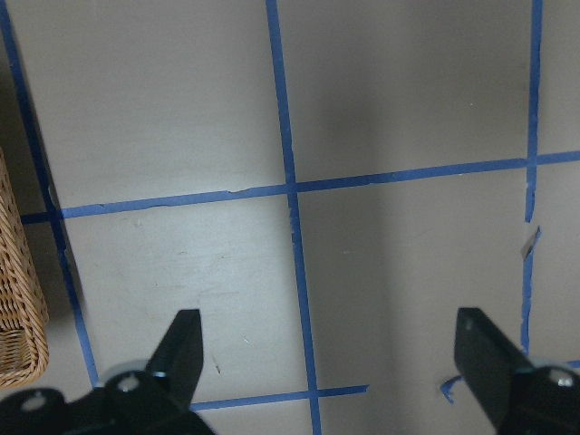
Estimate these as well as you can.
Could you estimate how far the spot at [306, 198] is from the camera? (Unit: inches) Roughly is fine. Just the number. 17
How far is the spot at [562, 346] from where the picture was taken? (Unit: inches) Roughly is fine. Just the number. 18
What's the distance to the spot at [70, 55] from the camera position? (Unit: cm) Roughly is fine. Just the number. 38
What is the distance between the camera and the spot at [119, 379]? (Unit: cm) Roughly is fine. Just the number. 10
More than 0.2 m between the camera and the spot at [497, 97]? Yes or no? yes
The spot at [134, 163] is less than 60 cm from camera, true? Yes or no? yes
